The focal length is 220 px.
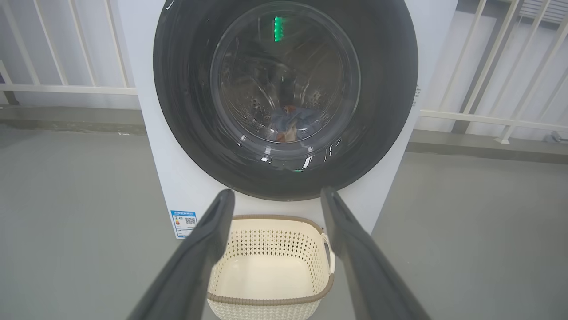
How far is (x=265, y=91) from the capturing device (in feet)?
1.518

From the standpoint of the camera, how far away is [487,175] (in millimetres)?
1147

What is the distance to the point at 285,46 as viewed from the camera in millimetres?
408

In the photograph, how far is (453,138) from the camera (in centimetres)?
140.8

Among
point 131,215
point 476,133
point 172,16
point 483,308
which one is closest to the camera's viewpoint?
point 172,16

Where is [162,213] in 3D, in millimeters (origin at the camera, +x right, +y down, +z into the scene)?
(-400, 191, 706)

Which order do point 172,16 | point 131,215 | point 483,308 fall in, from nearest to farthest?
point 172,16
point 483,308
point 131,215

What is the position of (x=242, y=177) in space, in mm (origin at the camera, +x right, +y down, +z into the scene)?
(-92, 49, 483)

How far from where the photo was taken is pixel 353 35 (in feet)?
1.199

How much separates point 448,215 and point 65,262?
125.4 cm

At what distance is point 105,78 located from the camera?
3.748 feet

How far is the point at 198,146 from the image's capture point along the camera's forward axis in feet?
1.470

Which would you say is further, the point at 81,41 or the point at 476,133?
the point at 476,133

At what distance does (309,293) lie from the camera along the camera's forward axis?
0.523 m

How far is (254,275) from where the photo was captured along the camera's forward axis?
570mm

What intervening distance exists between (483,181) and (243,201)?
1.256m

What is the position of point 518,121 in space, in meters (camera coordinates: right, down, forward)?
(1.583, -0.232, 1.365)

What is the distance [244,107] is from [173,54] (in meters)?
0.167

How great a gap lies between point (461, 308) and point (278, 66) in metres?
0.725

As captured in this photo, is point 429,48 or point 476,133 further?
point 476,133

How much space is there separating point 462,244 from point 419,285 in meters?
0.278

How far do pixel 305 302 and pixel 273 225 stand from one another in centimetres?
22.7

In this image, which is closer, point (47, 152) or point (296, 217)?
point (296, 217)
